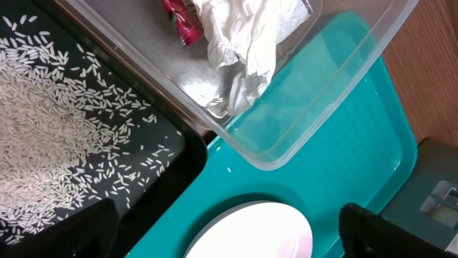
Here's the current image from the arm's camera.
the red wrapper lateral offset from jaws:
1.1in left
tool tip to the red wrapper along axis:
4.0in
Up/down (gripper camera) from the gripper axis to the red wrapper:
up
